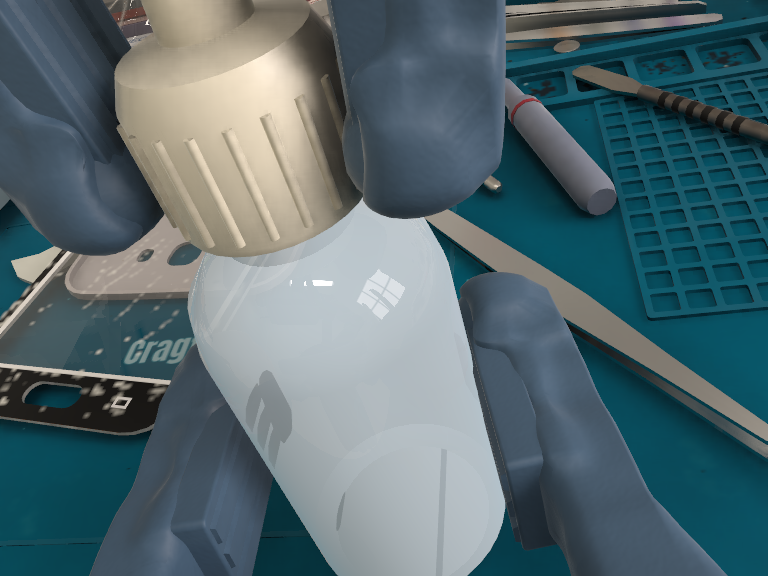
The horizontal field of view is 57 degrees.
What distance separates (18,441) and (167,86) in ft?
0.458

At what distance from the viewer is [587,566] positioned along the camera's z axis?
72mm

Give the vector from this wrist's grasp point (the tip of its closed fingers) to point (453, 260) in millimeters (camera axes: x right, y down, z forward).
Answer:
(21, -20, 60)

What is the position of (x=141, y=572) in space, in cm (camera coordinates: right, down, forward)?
(-2.9, 3.4, 8.5)

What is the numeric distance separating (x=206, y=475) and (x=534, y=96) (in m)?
0.182

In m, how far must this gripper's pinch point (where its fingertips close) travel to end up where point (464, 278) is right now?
0.061

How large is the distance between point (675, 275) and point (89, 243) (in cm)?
12.7

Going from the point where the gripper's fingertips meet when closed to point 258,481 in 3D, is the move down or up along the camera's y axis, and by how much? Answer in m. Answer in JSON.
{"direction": "down", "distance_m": 0.017}

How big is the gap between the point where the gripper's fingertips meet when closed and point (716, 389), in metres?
0.064

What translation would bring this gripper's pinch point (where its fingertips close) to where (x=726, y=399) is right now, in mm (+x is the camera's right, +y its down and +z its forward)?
(65, 8, 5)

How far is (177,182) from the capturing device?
0.070 meters

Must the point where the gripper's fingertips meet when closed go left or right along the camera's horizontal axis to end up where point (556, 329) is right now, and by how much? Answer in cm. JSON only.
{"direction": "right", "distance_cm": 2.8}

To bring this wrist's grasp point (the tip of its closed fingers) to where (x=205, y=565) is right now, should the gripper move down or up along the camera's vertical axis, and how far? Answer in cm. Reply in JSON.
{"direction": "down", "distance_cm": 2.4}

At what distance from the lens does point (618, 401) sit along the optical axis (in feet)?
0.455

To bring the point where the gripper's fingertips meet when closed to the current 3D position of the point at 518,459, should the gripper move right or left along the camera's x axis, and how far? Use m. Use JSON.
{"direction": "right", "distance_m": 0.019}

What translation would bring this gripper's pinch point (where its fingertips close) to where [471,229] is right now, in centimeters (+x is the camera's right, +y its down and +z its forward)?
(2.6, -2.8, 6.4)

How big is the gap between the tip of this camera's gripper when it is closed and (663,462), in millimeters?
57

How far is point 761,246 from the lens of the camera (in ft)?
0.525

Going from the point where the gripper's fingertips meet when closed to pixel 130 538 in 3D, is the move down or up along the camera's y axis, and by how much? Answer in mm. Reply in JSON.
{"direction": "down", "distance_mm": 19}

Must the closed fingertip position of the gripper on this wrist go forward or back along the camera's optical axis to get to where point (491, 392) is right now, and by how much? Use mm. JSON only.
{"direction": "back", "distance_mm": 27}
